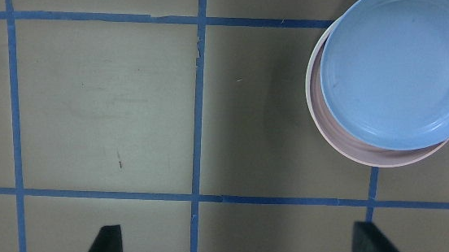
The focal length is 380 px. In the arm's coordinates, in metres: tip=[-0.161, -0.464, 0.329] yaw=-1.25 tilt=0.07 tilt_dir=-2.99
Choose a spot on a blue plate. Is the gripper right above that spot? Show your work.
Blue plate: pixel (392, 62)
Spot straight below the gripper: (218, 93)
Gap right in the picture: about 0.220 m
Gap up in the picture: about 0.040 m
Picture right, in the arm's axes = (cos(yaw), sin(yaw)) = (cos(-1.25), sin(-1.25)) = (0.315, -0.949)
Picture up, in the arm's axes = (-sin(yaw), cos(yaw)) = (0.949, 0.315)
Move = gap right * picture right + gap up * picture up = 0.220 * (0.315, -0.949) + 0.040 * (0.949, 0.315) = (0.107, -0.196) m
New position = tip + move = (-0.161, -0.464) + (0.107, -0.196) = (-0.054, -0.660) m
Distance to move = sqrt(0.107^2 + (-0.196)^2) = 0.223 m
Lined up (within 0.02 m)? 0.223 >= 0.02, so no
